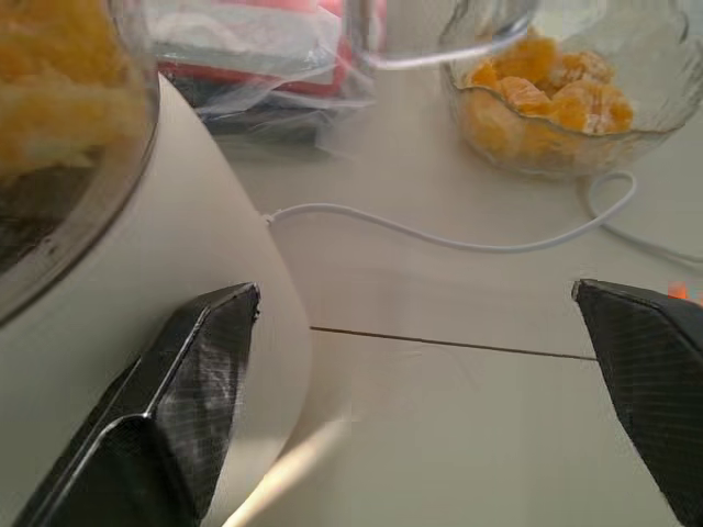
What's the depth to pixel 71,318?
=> 0.069 m
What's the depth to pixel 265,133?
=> 0.287 m
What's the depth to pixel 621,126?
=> 0.280 m
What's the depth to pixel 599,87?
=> 0.294 m
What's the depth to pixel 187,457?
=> 0.063 m
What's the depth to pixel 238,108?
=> 0.269 m
